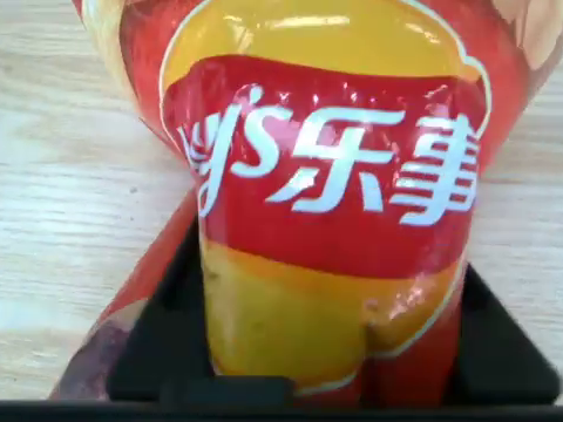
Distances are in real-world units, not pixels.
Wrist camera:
[INFO] the point at (20, 94) distance from the point at (141, 219): 10.9 centimeters
[INFO] the point at (20, 94) depth (from camera): 21.2 centimeters
[INFO] the point at (103, 251) depth: 18.3 centimeters
[INFO] the point at (129, 387) to the point at (49, 110) straight line: 19.2 centimeters
[INFO] camera depth of the point at (129, 387): 6.6 centimeters
[INFO] sensor-to-point at (49, 110) distance: 20.6 centimeters
[INFO] distance from camera to the point at (38, 83): 21.2 centimeters
